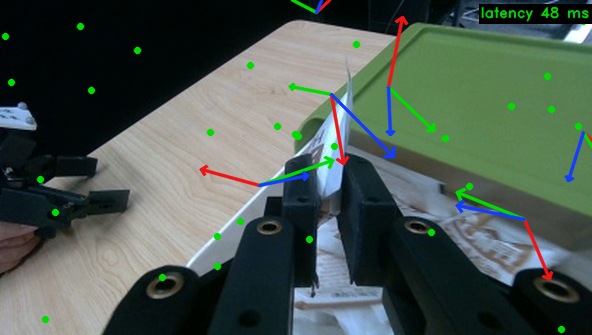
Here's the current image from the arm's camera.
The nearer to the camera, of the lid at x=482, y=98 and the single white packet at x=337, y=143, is the single white packet.
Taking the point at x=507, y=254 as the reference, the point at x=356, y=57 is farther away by 0.319 m.
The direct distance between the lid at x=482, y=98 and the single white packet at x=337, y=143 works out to 0.106 m.
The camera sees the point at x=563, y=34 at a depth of 1.405 m.
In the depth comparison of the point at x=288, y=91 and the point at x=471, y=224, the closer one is the point at x=471, y=224.
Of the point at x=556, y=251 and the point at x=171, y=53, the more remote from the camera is the point at x=171, y=53.
